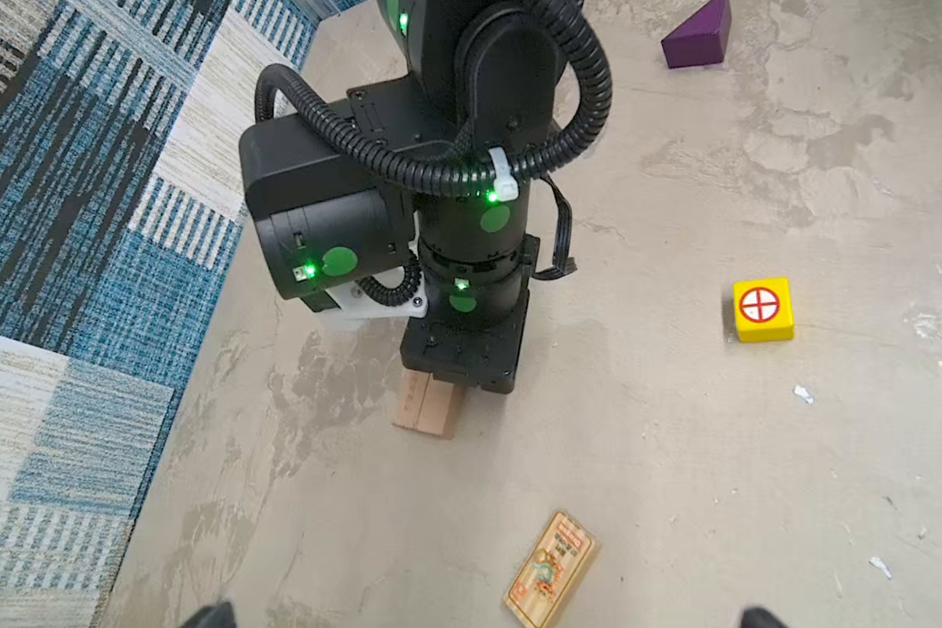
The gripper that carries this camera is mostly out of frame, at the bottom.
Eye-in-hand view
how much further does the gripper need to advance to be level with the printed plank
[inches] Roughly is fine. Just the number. 6
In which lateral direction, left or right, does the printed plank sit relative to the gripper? right
